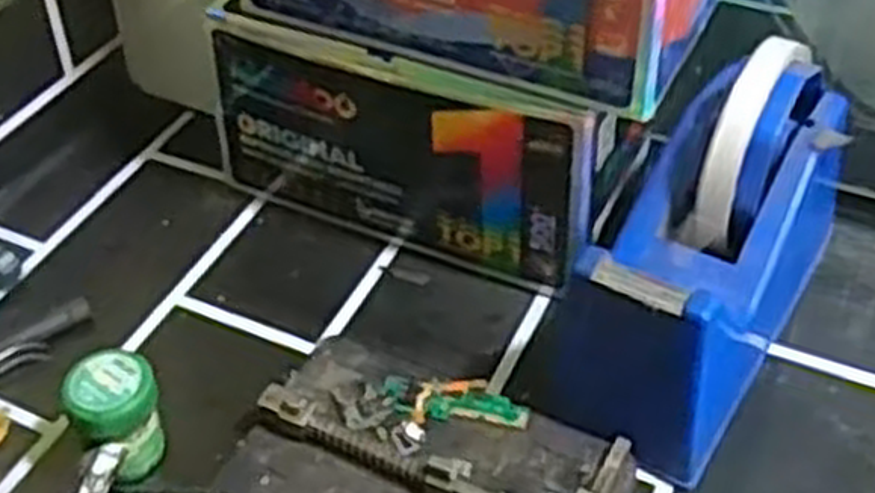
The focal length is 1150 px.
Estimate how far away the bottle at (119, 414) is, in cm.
41.2
